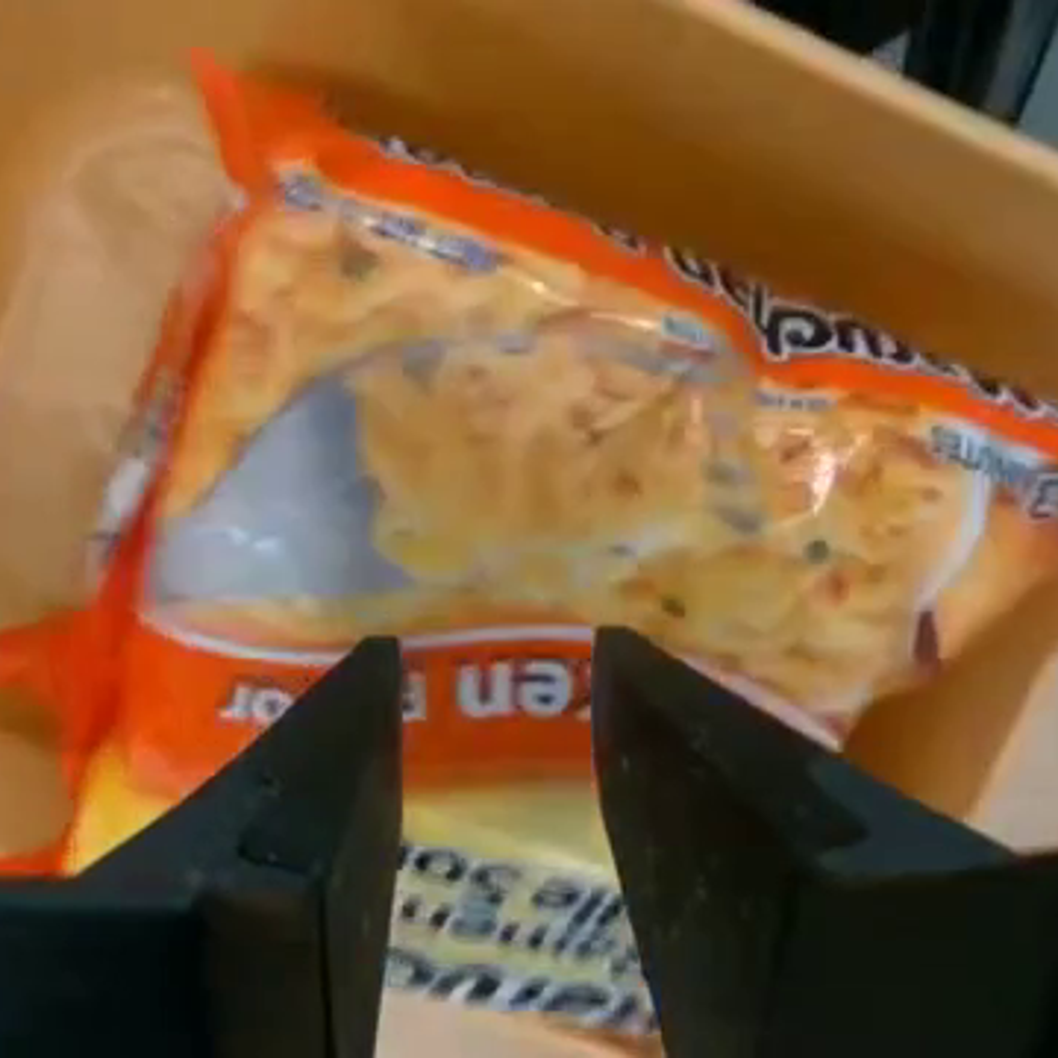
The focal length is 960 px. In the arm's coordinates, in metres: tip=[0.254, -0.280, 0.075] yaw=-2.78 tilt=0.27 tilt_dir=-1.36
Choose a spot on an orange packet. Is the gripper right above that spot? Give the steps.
Orange packet: pixel (639, 559)
Going straight down, the gripper lands at: (481, 660)
Error right in the picture ≈ 0.021 m
Error up in the picture ≈ 0.012 m
Picture right, in the arm's axes = (cos(yaw), sin(yaw)) = (cos(-2.78), sin(-2.78)) = (-0.935, -0.354)
Picture up, in the arm's axes = (-sin(yaw), cos(yaw)) = (0.354, -0.935)
Move = error right · picture right + error up · picture up = 0.021 · (-0.935, -0.354) + 0.012 · (0.354, -0.935) = (-0.015, -0.019) m
Target = tip + move = (0.254, -0.280) + (-0.015, -0.019) = (0.239, -0.299) m
Length of the move = √((-0.015)² + (-0.019)²) = 0.024 m
Lined up (within 0.02 m)? 0.024 ≥ 0.02, so no
